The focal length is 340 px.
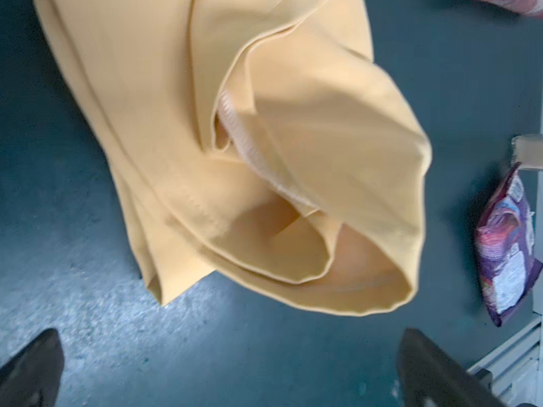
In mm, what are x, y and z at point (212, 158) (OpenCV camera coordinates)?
(-33, -23, 182)

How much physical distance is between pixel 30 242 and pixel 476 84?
46.1cm

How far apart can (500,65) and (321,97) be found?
0.39 m

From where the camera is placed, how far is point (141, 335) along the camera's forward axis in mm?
200

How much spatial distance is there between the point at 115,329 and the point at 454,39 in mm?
408

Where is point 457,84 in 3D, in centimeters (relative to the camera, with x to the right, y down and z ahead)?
(20.1, -12.5, 39.1)

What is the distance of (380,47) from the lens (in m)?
0.30

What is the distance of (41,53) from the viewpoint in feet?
0.47

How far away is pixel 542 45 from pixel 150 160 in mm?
613

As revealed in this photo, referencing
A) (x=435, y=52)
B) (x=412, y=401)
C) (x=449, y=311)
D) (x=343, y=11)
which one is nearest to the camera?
(x=412, y=401)

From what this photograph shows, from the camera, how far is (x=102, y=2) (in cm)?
13.9

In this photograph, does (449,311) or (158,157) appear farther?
(449,311)

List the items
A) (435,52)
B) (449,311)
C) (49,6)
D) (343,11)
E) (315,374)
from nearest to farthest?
(49,6) → (343,11) → (315,374) → (435,52) → (449,311)

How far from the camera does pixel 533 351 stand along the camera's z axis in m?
0.64

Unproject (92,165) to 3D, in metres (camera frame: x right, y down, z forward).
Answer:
(-0.093, -0.019, 0.167)

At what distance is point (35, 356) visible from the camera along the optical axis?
0.266 feet

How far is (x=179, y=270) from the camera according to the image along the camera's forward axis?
0.18 meters

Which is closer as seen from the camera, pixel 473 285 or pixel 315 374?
pixel 315 374

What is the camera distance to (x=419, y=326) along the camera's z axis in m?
0.40

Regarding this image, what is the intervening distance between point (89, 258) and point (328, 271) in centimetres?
12.1

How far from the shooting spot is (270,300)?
0.26 m

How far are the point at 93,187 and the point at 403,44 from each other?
0.29 metres
